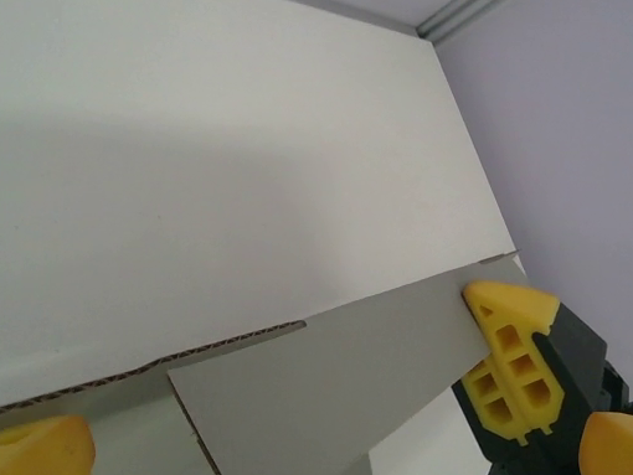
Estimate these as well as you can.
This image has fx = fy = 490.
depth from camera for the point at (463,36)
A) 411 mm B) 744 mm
B)
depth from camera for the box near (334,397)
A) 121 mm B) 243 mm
A)
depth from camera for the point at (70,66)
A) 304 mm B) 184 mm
A)
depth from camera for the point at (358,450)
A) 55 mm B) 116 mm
B)
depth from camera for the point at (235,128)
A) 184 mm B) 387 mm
B)
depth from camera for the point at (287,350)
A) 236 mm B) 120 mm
B)
